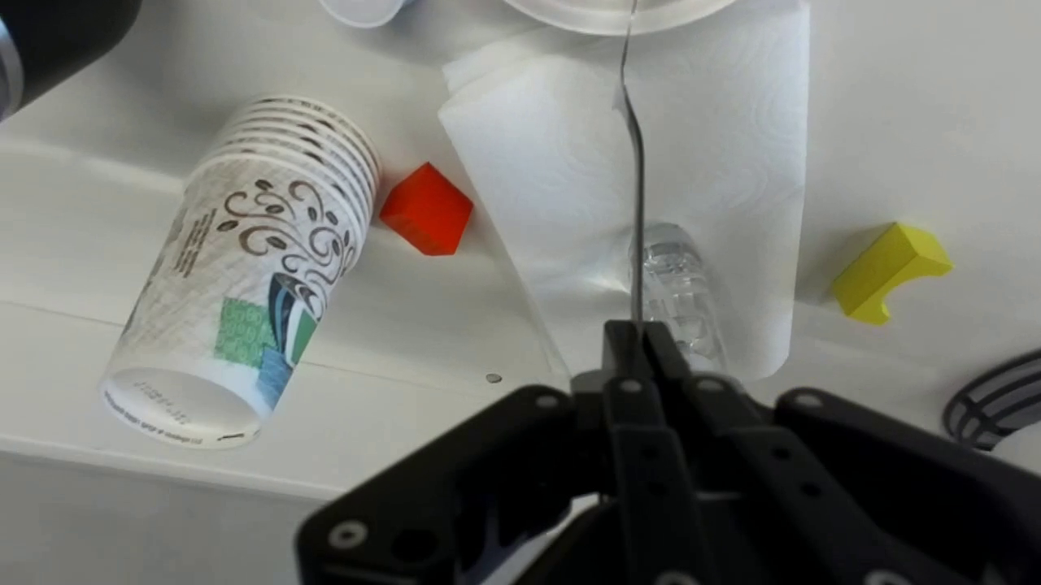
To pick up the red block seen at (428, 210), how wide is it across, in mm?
About 50mm, judging by the image.
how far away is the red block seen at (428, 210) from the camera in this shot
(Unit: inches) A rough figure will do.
Around 14in.
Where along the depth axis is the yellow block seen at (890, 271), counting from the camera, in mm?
367mm, roughly.
